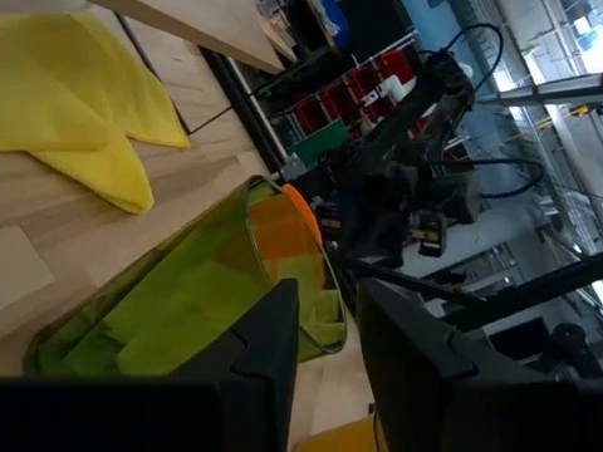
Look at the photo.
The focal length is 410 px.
How far does the tumbler @ x=191, y=301 lie from the point of view of this shot (m)? Answer in JSON.

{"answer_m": 0.17}

How far does the point at x=258, y=146 lie from the point of view of this shot (m)? Answer in JSON.

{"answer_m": 0.77}

How far does the point at x=508, y=147 lie from the point of view of this shot (m)? Answer in JSON.

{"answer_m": 4.36}

How far does the point at x=69, y=364 lie from the point of view of this shot (m)? Answer in JSON.

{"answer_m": 0.21}

